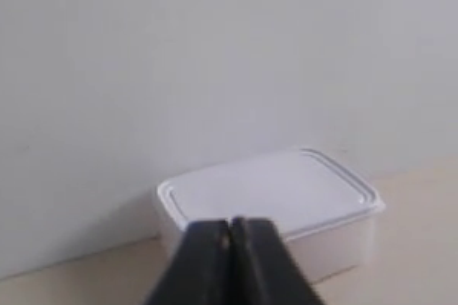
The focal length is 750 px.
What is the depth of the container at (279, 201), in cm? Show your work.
Physical span ≈ 19.6 cm
Edge pixels: (158, 187), (375, 226)
Span in pixels = sqrt((375 - 158)^2 + (226 - 187)^2) = 220 px
Distance from the camera = focal length * physical span / span in pixels = 750 * 19.6 / 220 = 66.8 cm
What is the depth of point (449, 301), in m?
0.628
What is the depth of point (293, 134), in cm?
74.3
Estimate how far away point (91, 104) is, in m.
0.641
